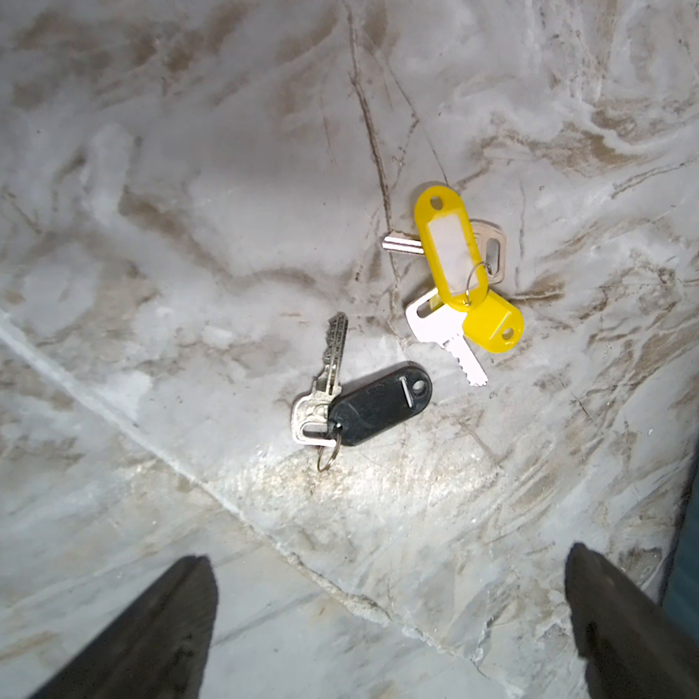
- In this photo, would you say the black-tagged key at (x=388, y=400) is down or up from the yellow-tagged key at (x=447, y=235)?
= down
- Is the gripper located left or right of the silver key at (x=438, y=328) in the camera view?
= left
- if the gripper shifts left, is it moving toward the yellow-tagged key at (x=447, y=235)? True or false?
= False
